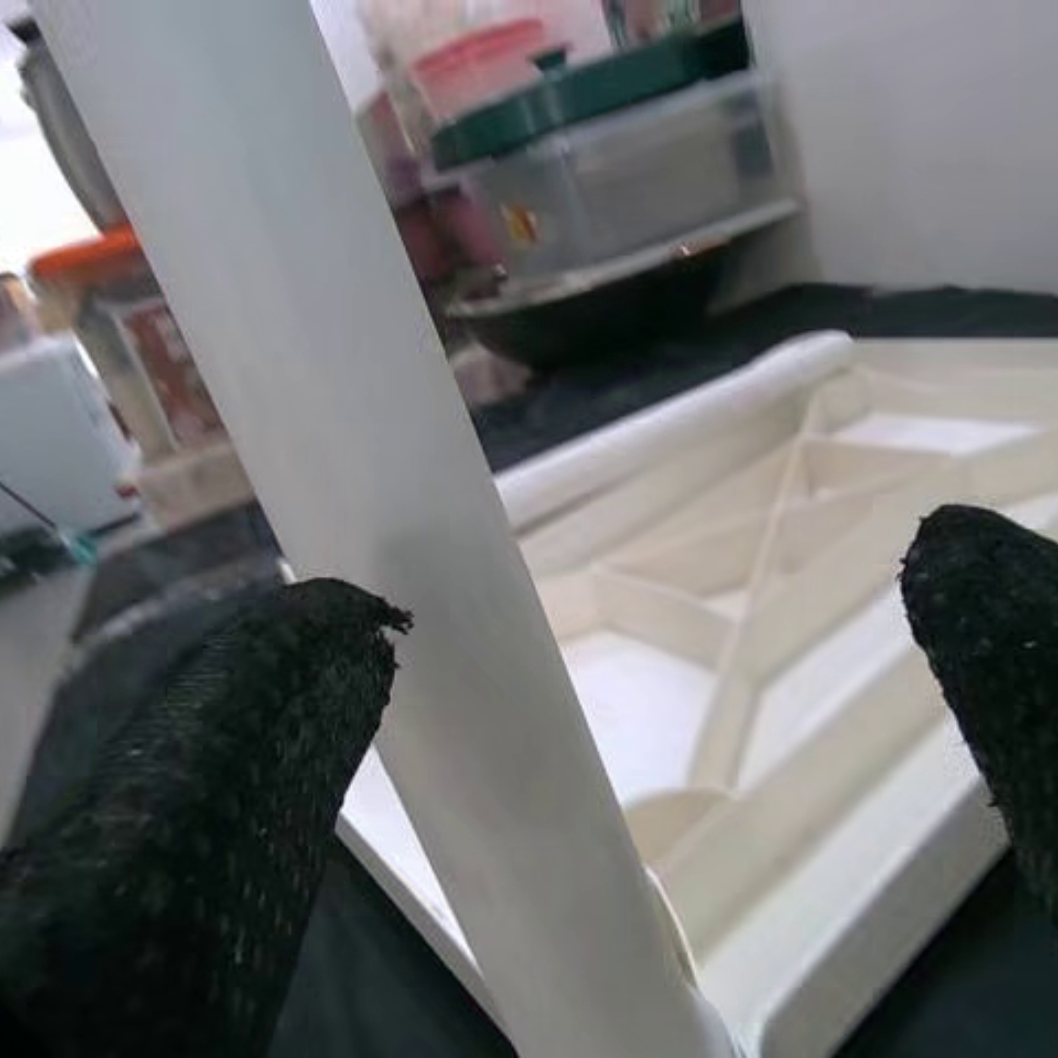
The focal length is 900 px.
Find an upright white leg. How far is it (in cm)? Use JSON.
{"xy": [360, 497], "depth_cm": 11.7}
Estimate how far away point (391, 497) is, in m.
0.116
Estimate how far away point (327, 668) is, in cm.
8.5
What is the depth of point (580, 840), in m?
0.131
